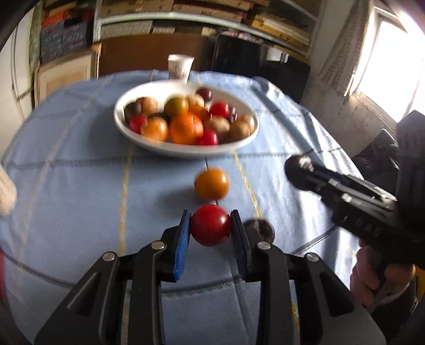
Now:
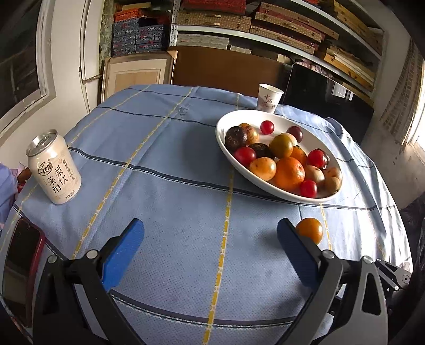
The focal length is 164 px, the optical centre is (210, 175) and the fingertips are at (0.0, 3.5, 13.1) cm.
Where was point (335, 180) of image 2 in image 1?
[240, 125]
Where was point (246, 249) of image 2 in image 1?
[143, 211]
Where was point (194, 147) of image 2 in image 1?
[100, 130]
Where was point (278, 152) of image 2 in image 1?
[170, 112]
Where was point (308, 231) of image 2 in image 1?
[208, 182]
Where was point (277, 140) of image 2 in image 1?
[170, 101]
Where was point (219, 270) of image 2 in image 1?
[120, 237]
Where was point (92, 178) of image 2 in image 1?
[23, 185]
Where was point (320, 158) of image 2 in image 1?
[221, 108]
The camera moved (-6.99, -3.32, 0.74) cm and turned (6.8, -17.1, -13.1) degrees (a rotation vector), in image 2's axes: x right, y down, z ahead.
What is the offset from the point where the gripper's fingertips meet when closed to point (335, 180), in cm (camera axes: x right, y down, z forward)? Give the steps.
Same point in image 1: (240, 125)
Lens distortion: too large to triangulate
Depth ≈ 19.0 cm
Right of the camera ≈ 18.4 cm
Down from the camera ≈ 0.8 cm
From the fingertips = (right, down, depth) - fingertips = (18.4, 0.8, 19.0) - (0.0, 3.5, 13.1) = (18.4, -2.7, 5.9) cm
If I closed now, would that point be between the fingertips? no
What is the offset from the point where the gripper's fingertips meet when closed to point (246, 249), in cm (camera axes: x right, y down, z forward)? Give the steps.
Same point in image 1: (143, 211)
Lens distortion: too large to triangulate
Depth ≈ 16.6 cm
Right of the camera ≈ 4.0 cm
Down from the camera ≈ 8.2 cm
From the fingertips = (right, down, depth) - fingertips = (4.0, 8.2, 16.6) - (0.0, 3.5, 13.1) = (4.0, 4.7, 3.5) cm
If I closed now, would that point be between the fingertips? no
